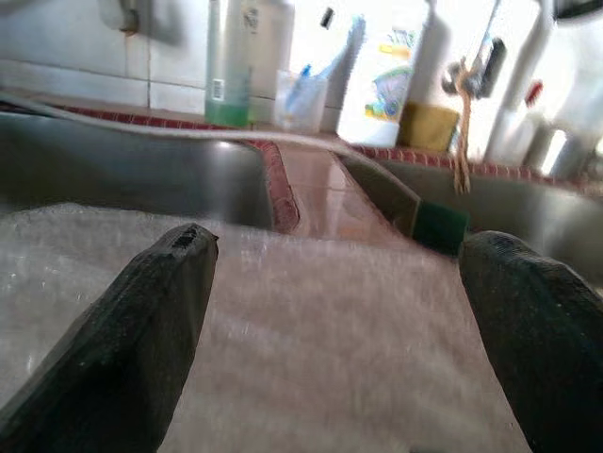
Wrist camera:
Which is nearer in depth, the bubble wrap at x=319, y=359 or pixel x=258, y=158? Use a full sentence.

Between pixel x=258, y=158 and the bubble wrap at x=319, y=359, the nearer to the camera turns out to be the bubble wrap at x=319, y=359.

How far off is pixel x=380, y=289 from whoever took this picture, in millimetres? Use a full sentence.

The estimated depth of pixel x=380, y=289 from the camera is 162 mm.

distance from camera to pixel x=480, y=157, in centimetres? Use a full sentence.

Relative to the camera, pixel x=480, y=157 sits at a depth of 57.4 cm.

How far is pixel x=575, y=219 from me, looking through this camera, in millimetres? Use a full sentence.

Measured from the camera, pixel x=575, y=219 is 558 mm away.

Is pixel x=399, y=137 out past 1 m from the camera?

Nope.

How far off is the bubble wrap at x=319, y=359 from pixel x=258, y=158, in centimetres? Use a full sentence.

The bubble wrap at x=319, y=359 lies at a distance from pixel x=258, y=158 of about 35.2 cm.

